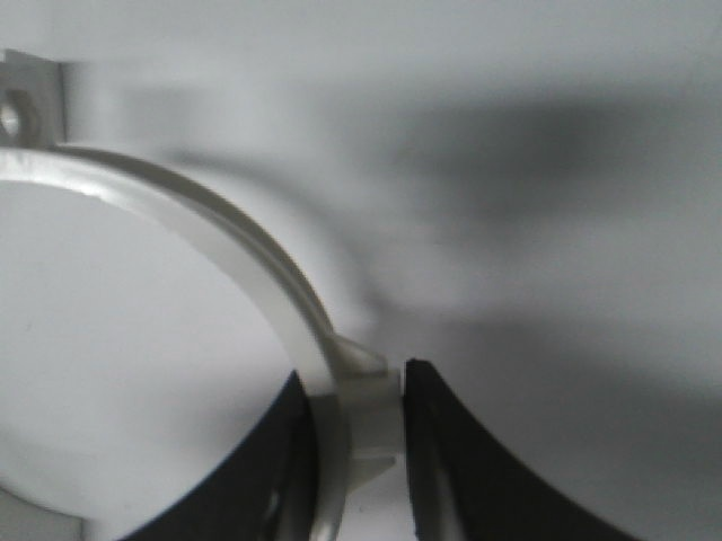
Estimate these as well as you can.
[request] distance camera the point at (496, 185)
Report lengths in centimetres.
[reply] around 14.1 cm
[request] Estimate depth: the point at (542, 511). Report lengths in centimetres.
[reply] around 6.5 cm
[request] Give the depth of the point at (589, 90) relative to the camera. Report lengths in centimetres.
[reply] around 13.6 cm
